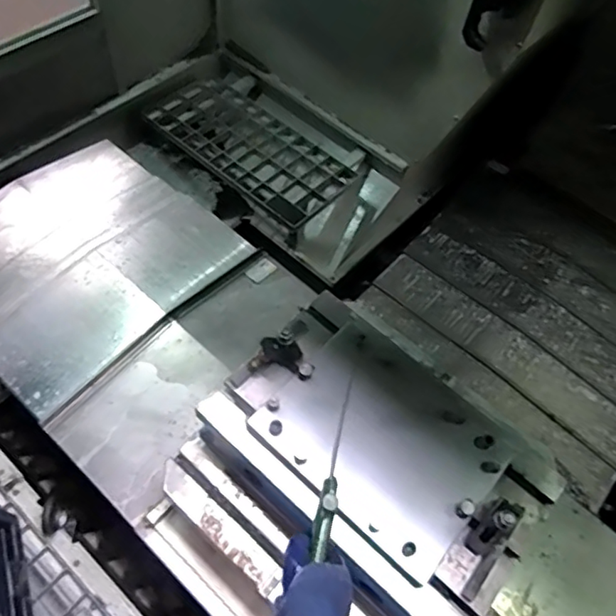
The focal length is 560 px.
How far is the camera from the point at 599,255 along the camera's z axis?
189.6 centimetres

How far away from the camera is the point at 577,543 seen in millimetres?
1201

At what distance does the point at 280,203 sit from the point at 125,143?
64.8 centimetres

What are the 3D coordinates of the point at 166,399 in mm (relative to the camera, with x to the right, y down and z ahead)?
(-331, 213, 1313)

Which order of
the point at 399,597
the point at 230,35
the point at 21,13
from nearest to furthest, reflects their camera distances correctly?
the point at 399,597
the point at 21,13
the point at 230,35

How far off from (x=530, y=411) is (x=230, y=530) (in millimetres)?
989

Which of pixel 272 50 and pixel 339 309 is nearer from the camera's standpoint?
pixel 339 309

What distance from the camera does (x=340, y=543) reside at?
95.7 centimetres

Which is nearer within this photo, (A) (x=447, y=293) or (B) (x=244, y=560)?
(B) (x=244, y=560)

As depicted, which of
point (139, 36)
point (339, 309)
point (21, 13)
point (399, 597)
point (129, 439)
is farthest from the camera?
point (139, 36)

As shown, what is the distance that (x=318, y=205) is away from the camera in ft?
6.011

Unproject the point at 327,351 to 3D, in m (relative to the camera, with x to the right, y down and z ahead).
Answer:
(0.037, 0.082, 1.071)

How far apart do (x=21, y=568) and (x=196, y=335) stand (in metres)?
0.616

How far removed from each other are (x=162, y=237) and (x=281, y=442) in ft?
2.621

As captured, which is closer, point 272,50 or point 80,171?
point 80,171

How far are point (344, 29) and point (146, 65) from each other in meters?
0.668

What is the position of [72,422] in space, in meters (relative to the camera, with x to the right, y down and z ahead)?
(-0.532, 0.258, 1.272)

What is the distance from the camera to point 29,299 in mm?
1419

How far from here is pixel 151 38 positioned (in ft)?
5.910

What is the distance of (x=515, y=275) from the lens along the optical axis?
6.087ft

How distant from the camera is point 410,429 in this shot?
3.316 feet

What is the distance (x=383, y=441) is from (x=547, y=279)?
1.108m

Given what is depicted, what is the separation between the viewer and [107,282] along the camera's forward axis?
1443 millimetres
